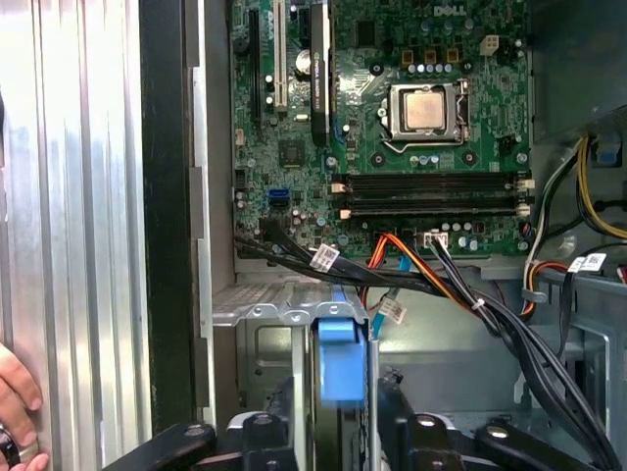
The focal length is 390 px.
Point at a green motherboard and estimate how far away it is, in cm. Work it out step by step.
Pixel: (382, 110)
Endpoints: (233, 129), (528, 127)
Size in the image = √((528 - 233)² + (129 - 127)²) = 295 px
Real size ≈ 24.5 cm
Depth = focal length × real size / size in the image = 390 × 24.5 / 295 = 32.4 cm
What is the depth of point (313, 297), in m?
0.219
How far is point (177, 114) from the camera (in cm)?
16.5
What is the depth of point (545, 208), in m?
0.318
